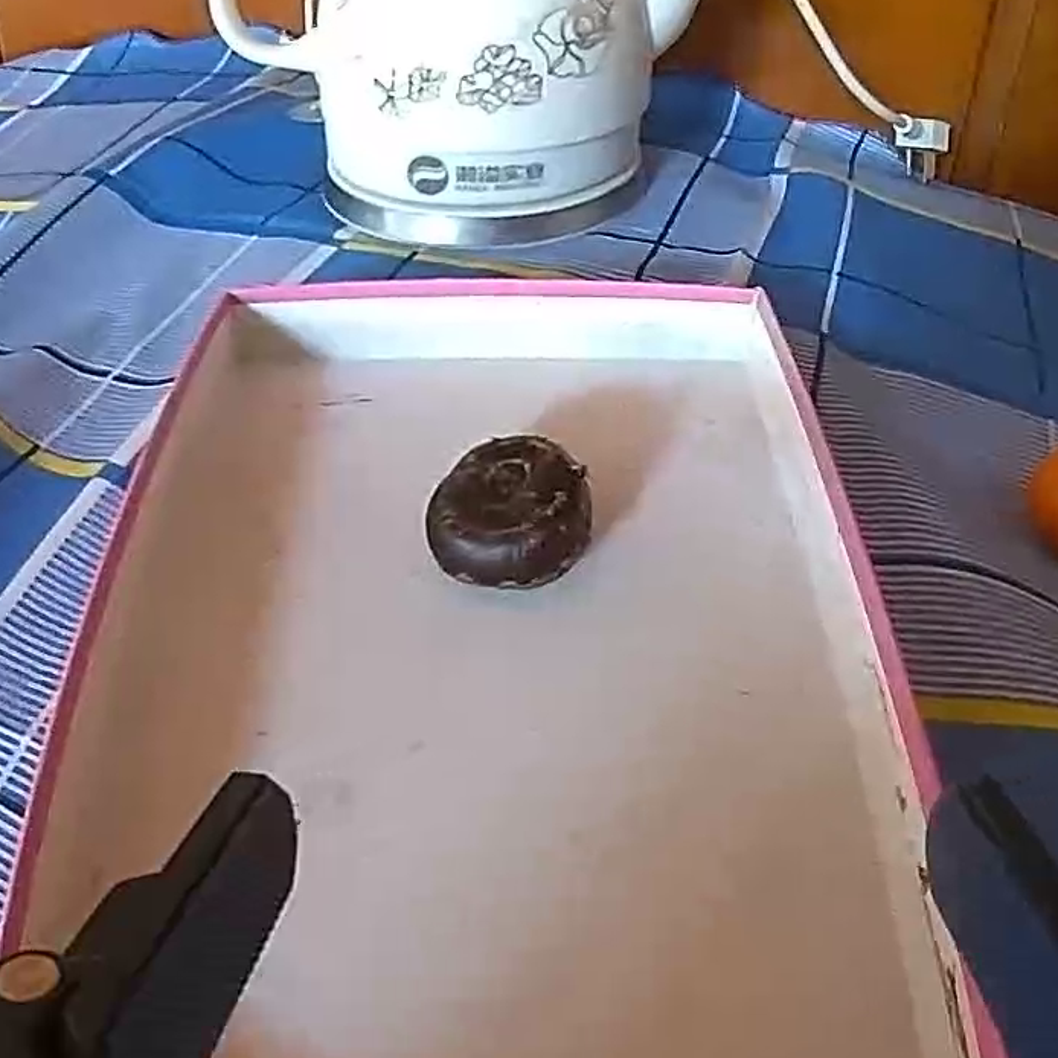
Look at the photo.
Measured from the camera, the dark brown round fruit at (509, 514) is 9.4 inches away.
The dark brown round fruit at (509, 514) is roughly 1.7 inches across.
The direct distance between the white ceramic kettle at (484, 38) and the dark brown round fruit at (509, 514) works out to 8.0 inches.
